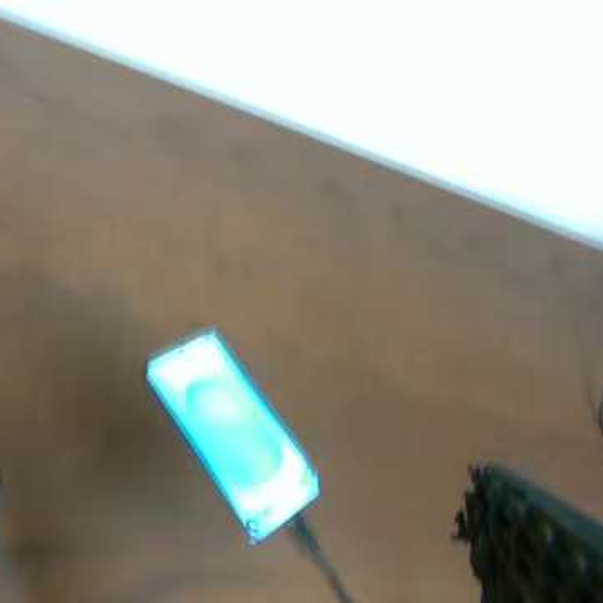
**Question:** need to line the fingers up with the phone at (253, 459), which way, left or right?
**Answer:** right

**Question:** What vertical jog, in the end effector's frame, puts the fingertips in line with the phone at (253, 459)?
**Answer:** 7.9 inches down

